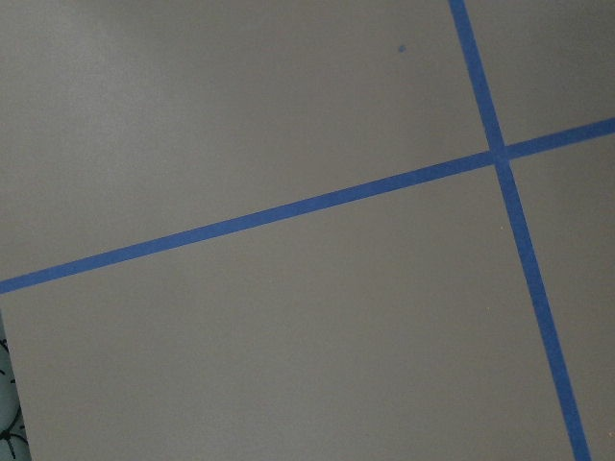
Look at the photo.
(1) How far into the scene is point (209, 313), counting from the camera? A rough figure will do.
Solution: 34cm
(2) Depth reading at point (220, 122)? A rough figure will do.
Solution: 34cm
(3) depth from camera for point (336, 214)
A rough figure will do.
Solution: 32cm
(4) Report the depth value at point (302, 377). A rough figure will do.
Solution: 32cm
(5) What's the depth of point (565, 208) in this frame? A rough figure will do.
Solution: 30cm
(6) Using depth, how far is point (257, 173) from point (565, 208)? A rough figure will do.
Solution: 22cm
